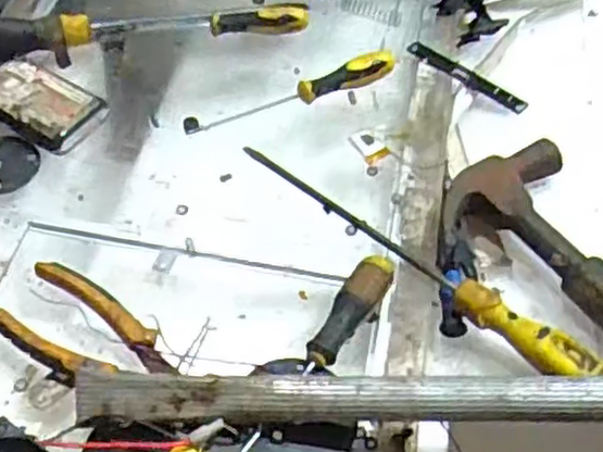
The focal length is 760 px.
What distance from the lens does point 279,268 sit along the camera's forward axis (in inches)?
20.30

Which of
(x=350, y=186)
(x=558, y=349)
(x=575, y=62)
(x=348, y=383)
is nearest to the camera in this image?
(x=348, y=383)

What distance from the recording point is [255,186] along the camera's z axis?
0.557 meters

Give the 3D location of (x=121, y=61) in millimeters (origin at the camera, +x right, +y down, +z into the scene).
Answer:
(-154, -140, 640)

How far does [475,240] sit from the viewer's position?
55.0cm

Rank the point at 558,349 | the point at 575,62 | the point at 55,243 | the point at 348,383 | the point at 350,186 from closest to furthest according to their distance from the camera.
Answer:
the point at 348,383
the point at 558,349
the point at 55,243
the point at 350,186
the point at 575,62

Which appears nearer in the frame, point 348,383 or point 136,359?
point 348,383

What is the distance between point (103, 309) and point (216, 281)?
77mm

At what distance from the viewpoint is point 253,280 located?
0.508 m

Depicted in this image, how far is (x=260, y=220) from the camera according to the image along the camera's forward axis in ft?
1.790

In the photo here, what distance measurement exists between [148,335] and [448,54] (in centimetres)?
36.9

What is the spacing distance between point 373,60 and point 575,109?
0.167m

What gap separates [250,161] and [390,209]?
111 millimetres

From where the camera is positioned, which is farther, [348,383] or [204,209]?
[204,209]

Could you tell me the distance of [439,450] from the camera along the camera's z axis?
1.516 feet

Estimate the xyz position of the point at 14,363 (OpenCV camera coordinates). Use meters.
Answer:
(-0.179, 0.086, 0.467)

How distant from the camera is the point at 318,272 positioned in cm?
52.0

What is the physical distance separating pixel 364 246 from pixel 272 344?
0.101 metres

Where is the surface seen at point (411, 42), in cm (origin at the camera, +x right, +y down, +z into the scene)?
(9.6, -16.0, 66.6)

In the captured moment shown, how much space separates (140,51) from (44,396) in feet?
1.046

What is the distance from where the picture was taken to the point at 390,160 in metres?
0.579

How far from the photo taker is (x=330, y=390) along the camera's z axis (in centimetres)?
41.4

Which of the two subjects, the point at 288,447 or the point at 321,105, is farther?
the point at 321,105
